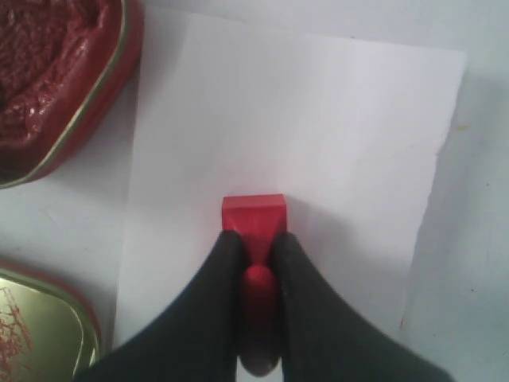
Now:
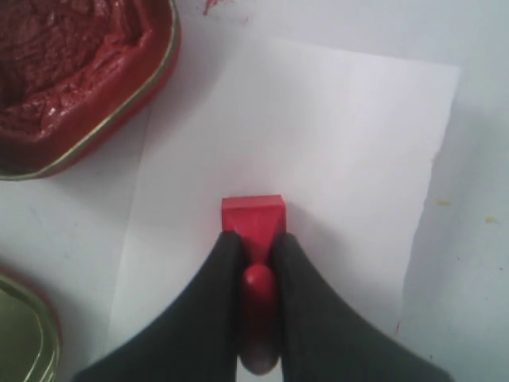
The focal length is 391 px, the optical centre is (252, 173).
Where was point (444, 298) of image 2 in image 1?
[503, 198]
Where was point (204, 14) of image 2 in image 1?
out of view
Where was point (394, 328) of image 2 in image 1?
[446, 241]
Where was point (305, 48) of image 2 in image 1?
out of view
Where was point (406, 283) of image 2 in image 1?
[454, 189]
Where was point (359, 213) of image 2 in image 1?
[385, 116]
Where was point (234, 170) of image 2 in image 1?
[223, 95]
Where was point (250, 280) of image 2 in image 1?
moved
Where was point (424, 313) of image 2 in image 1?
[480, 219]
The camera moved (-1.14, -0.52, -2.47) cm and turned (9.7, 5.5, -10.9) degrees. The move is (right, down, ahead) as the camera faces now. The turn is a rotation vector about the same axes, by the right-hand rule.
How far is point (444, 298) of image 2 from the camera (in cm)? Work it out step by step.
In image 1: (503, 198)
Lens distortion: small
With the camera's turn undone = (503, 198) rotated by (-9.7, -5.5, 10.9) degrees = (446, 306)
Shift in y = 306 - 298 = 8 px, too small to triangulate
Depth ~ 16.1 cm
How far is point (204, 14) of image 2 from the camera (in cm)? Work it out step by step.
In image 1: out of view, so can't triangulate
Depth ~ 14.7 cm
